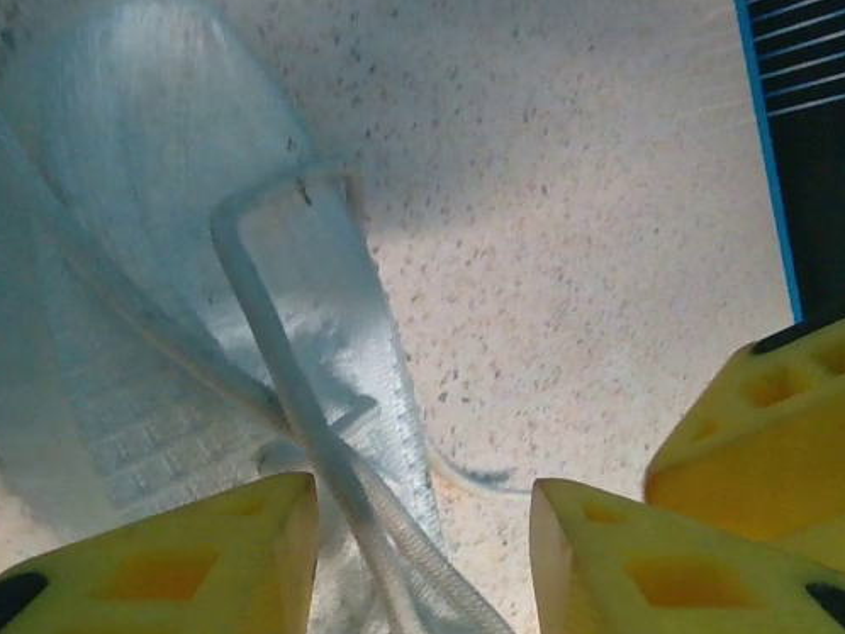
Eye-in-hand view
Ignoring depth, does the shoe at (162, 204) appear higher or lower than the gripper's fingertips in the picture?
higher

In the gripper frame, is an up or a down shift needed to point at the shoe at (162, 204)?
up

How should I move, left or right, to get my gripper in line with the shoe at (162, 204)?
left

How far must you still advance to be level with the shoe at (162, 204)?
4cm

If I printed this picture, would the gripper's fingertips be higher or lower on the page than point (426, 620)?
higher

